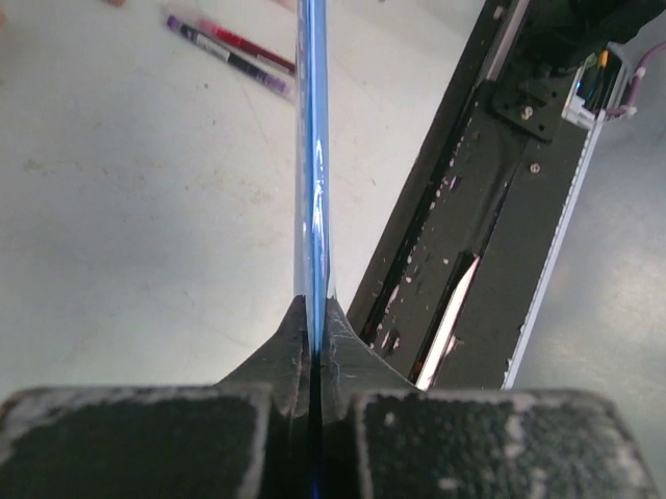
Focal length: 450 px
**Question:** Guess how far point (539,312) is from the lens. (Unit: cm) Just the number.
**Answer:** 40

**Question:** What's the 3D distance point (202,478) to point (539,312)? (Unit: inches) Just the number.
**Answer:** 16

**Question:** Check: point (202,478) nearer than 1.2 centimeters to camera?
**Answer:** Nope

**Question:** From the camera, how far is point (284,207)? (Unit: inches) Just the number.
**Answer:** 15

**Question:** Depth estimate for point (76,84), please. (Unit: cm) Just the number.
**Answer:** 35

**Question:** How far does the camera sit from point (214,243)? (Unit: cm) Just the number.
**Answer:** 35

